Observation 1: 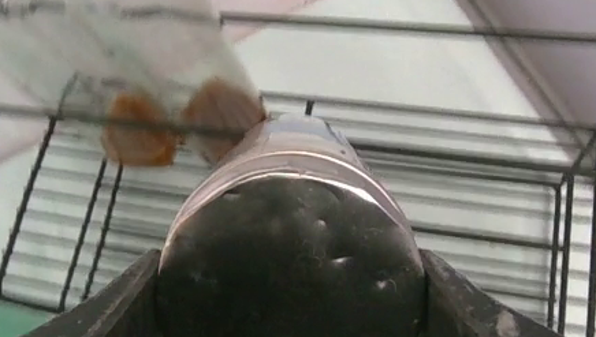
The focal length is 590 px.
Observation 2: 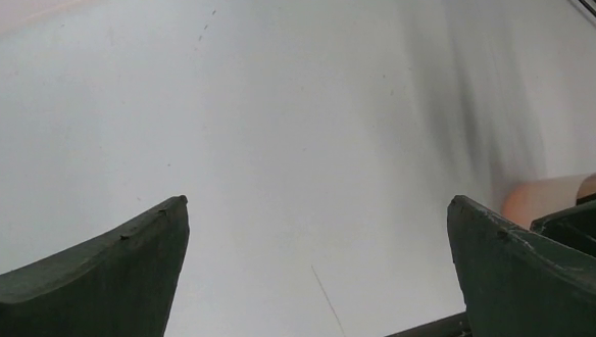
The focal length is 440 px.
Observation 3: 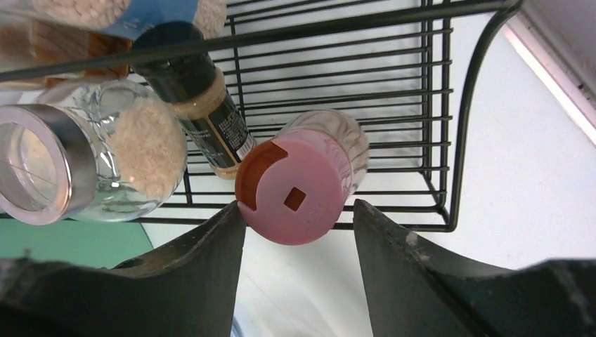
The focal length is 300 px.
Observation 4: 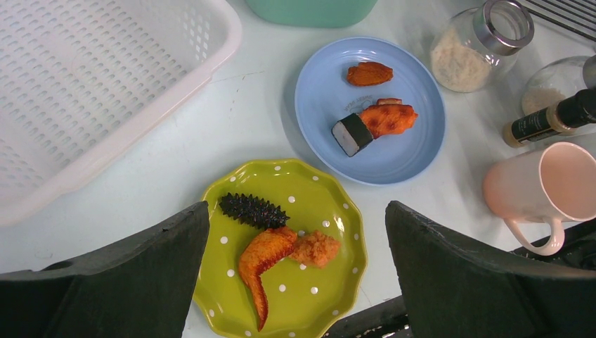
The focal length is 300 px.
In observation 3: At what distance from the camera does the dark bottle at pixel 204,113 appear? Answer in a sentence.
The distance from the camera to the dark bottle at pixel 204,113 is 17.8 centimetres.
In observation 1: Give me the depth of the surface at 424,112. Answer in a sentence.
The range from the camera to the surface at 424,112 is 59.2 centimetres.
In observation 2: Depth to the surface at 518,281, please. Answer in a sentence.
From the lens, the surface at 518,281 is about 9.4 centimetres away.
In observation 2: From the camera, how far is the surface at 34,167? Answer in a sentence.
From the lens, the surface at 34,167 is about 30.2 centimetres away.
